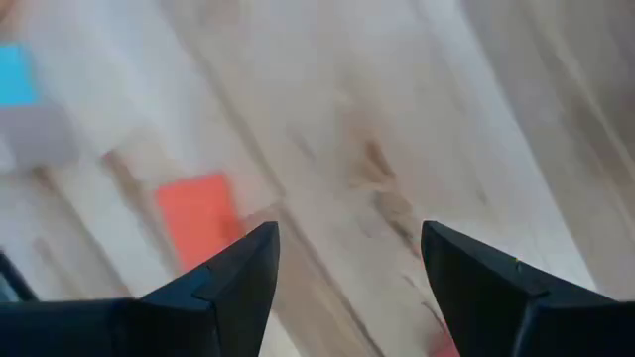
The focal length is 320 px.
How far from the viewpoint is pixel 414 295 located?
13.6 cm

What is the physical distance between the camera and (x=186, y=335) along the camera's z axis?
1.93 inches

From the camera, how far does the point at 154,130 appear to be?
0.496 ft

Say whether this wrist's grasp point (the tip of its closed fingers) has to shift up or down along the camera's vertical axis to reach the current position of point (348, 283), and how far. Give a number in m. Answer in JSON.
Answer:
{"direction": "down", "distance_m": 0.028}

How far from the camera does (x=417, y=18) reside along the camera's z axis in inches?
4.07

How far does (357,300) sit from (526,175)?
86 millimetres

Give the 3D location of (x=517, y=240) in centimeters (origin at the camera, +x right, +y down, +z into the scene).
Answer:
(6.9, 2.2, 11.5)

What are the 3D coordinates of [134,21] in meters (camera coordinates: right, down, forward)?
(-0.081, -0.068, 0.136)

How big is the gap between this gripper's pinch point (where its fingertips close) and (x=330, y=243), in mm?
34

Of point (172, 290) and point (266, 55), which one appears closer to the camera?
point (172, 290)

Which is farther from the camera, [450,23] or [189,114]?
[189,114]

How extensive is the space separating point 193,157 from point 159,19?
0.06 meters

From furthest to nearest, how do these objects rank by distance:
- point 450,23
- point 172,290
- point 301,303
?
1. point 301,303
2. point 450,23
3. point 172,290

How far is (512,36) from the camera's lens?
0.318ft

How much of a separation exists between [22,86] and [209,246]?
129mm

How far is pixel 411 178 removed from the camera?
0.12 metres

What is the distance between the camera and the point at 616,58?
9.1cm

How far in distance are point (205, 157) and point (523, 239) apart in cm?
13.3

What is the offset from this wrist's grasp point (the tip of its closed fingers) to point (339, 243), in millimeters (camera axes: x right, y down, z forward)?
(-4, 9, 30)

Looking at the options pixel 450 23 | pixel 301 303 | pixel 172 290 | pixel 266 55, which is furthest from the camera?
pixel 301 303

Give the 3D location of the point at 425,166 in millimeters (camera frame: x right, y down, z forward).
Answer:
(36, -5, 118)

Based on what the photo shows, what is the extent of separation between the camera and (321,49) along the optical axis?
116 millimetres

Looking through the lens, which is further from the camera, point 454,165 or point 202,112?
point 202,112

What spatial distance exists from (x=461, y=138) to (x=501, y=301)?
0.06m

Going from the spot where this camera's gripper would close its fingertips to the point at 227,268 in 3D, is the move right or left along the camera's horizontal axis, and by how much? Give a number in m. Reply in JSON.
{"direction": "left", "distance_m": 0.032}

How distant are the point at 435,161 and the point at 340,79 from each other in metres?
0.04

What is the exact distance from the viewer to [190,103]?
5.53 inches
